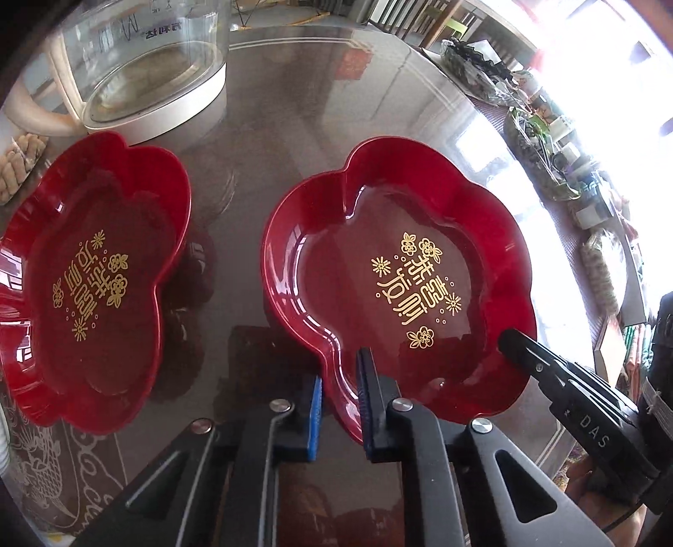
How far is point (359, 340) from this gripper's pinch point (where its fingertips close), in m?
0.017

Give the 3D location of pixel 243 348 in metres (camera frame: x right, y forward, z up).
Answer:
(-0.052, 0.131, -0.032)

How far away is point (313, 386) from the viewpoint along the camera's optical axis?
0.092 m

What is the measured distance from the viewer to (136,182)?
11.1 centimetres

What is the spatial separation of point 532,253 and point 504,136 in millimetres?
337

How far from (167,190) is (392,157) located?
0.138m

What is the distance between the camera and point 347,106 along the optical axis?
0.641 ft

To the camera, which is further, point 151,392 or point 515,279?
point 515,279

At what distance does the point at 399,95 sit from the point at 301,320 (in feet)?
0.866

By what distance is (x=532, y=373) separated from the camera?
11.7 centimetres

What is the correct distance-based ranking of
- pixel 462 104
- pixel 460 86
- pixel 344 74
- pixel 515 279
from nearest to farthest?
1. pixel 515 279
2. pixel 344 74
3. pixel 462 104
4. pixel 460 86

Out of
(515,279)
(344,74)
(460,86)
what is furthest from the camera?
(460,86)

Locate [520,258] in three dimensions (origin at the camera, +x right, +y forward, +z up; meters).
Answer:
(0.126, 0.149, 0.022)

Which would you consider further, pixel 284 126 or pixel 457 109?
pixel 457 109

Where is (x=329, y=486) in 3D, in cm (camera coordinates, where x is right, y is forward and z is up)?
(-0.7, 12.4, -11.9)

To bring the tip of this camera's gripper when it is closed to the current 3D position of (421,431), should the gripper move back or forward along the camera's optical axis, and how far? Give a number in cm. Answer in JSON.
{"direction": "back", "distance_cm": 6.8}

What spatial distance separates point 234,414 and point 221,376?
0.87 inches

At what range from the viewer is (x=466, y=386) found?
0.475 feet

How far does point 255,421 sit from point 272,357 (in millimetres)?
68

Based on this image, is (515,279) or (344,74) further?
(344,74)

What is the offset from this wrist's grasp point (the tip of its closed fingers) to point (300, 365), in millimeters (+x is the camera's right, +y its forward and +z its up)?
(-22, 7, -7)

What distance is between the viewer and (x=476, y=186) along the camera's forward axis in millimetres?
155

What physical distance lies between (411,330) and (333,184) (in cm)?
9.5

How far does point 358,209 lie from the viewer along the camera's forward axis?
158 millimetres

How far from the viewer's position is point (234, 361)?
5.04 inches

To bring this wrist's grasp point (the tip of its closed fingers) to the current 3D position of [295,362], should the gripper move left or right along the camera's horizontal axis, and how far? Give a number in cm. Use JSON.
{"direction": "left", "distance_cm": 2.4}

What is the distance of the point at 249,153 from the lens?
15.8 cm
